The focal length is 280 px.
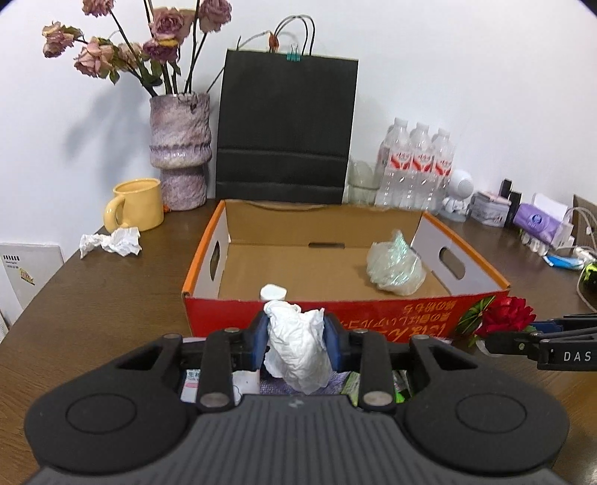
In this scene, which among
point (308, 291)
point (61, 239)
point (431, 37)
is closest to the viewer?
point (308, 291)

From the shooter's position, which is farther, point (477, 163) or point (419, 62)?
point (477, 163)

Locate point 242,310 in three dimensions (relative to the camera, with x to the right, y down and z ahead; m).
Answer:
(-0.042, 0.046, 0.208)

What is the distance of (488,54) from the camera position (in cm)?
50.2

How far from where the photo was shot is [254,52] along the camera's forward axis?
0.422 meters

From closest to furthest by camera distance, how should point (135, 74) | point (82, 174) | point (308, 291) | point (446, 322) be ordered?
1. point (446, 322)
2. point (308, 291)
3. point (135, 74)
4. point (82, 174)

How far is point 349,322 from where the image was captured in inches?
8.87

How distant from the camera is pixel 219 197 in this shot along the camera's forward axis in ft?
1.729

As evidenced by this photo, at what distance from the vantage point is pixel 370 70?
53.6cm

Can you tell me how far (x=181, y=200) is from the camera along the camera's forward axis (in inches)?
21.07

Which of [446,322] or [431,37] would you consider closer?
[446,322]

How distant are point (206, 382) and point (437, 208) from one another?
2.483 feet

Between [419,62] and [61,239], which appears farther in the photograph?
[61,239]

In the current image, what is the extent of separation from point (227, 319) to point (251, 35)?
1.952 ft

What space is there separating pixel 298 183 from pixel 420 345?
19.05 inches

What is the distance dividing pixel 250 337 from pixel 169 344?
3.1 cm

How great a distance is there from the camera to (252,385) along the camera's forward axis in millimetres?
168

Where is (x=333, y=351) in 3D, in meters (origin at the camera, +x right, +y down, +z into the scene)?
(0.015, 0.041, 0.106)

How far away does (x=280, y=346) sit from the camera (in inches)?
5.04

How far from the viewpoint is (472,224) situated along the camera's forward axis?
65.6 centimetres

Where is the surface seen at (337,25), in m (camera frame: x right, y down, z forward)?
(0.090, -0.512, 0.478)

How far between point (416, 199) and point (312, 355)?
0.647 m

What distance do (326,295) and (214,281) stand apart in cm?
13.4
